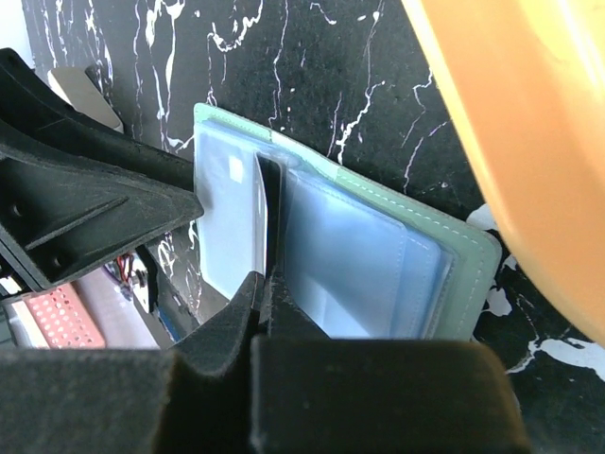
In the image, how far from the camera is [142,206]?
192 millimetres

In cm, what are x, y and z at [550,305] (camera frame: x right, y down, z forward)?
(6.3, 2.0, 10.5)

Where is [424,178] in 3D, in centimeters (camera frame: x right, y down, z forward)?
(3.6, -1.4, 12.3)

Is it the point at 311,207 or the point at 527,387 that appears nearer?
the point at 527,387

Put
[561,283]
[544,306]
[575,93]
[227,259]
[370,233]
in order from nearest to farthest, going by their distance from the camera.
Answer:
[561,283], [575,93], [544,306], [370,233], [227,259]

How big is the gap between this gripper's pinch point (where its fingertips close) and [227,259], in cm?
6.9

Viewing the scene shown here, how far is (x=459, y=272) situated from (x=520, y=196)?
0.189 ft

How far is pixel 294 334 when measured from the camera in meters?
0.084

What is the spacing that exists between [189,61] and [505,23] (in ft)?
0.555

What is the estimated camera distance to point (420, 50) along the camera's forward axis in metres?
0.112

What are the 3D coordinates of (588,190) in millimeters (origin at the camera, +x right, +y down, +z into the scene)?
(53, -7, 77)

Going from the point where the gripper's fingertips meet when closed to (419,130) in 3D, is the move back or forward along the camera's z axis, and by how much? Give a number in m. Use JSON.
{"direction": "back", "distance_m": 0.029}

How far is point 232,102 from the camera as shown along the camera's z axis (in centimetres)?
18.9

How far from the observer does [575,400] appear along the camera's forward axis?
0.107 metres

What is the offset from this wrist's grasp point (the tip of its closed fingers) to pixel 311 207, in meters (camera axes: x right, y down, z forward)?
(0.017, -0.026, 0.006)

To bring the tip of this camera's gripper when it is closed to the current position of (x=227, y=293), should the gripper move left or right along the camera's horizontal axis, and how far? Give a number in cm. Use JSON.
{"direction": "left", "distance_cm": 2.8}

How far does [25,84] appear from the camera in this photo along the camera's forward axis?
195 mm

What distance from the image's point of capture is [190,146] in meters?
0.235

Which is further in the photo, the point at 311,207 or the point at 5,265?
the point at 5,265

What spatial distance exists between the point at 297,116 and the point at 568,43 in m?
0.093

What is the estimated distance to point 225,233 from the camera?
206 mm

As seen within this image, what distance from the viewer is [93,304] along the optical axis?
0.689 m

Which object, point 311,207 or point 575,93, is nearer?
point 575,93

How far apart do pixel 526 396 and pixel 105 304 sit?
0.600 m

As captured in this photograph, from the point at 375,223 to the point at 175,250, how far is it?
0.206 meters

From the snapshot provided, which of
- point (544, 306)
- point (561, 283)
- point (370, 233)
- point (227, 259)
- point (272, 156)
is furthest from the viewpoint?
point (227, 259)

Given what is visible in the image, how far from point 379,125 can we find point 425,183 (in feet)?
0.077
